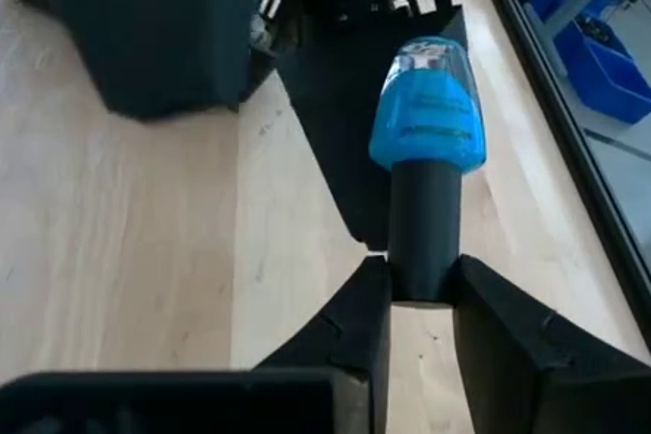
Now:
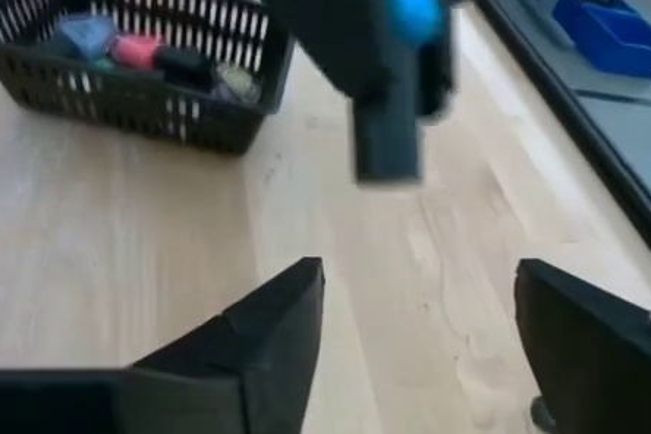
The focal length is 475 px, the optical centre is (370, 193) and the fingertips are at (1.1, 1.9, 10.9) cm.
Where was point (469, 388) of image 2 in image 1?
[429, 388]
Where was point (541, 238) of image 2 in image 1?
[522, 251]
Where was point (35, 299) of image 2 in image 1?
out of view
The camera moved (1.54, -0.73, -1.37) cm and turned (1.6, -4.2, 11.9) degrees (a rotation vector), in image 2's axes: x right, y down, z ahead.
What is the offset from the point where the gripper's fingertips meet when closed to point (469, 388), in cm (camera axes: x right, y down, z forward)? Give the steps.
Same point in image 1: (429, 388)
Lens distortion: small
With the camera's turn undone = (429, 388) rotated by (-1.6, 4.2, -11.9) degrees = (507, 386)
Shift in x = 507 − 469 = 38 px
Pixels from centre = 507 − 370 = 137 px
Depth = (focal length × move right − pixels from centre × move ahead) ÷ shift = (475 × 1.54 − 137 × (-1.37)) ÷ 38 = (731.5 − (-187.69)) ÷ 38 = 919.19 ÷ 38 = 24.2 cm
Right of the camera = (x − centre x) × depth ÷ focal length = (469 − 370) × 24.2 ÷ 475 = 5.0 cm
Down from the camera = (y − centre y) × depth ÷ focal length = (388 − 193) × 24.2 ÷ 475 = 9.9 cm
Offset = (right, down, depth) − fingertips = (5.0, 9.9, 24.2) − (1.1, 1.9, 10.9) = (3.9, 8.0, 13.3) cm
Would closing now pinch that exact spot? no
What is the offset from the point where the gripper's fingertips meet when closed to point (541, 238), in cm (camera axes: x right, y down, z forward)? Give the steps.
Same point in image 1: (522, 251)
Lens distortion: small
With the camera's turn undone = (522, 251) rotated by (-1.6, 4.2, -11.9) degrees = (572, 229)
Shift in x = 572 − 541 = 31 px
Pixels from centre = 572 − 370 = 202 px
Depth = (focal length × move right − pixels from centre × move ahead) ÷ shift = (475 × 1.54 − 202 × (-1.37)) ÷ 31 = (731.5 − (-276.74)) ÷ 31 = 1008.24 ÷ 31 = 32.5 cm
Right of the camera = (x − centre x) × depth ÷ focal length = (541 − 370) × 32.5 ÷ 475 = 11.7 cm
Down from the camera = (y − centre y) × depth ÷ focal length = (238 − 193) × 32.5 ÷ 475 = 3.1 cm
Offset = (right, down, depth) − fingertips = (11.7, 3.1, 32.5) − (1.1, 1.9, 10.9) = (10.6, 1.2, 21.6) cm
Would closing now pinch that exact spot? no
